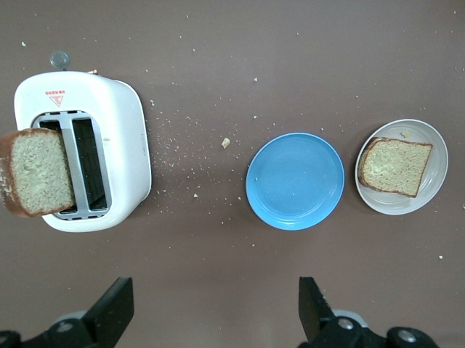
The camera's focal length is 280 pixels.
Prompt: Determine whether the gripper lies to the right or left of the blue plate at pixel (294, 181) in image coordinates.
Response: left

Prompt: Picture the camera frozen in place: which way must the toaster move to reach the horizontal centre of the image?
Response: right

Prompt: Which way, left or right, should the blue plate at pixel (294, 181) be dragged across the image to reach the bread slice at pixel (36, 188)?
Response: left

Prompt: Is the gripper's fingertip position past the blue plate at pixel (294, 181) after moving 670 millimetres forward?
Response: yes

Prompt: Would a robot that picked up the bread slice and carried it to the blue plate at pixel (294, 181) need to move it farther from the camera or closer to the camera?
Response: farther

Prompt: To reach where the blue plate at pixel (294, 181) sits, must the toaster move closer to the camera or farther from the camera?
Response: farther

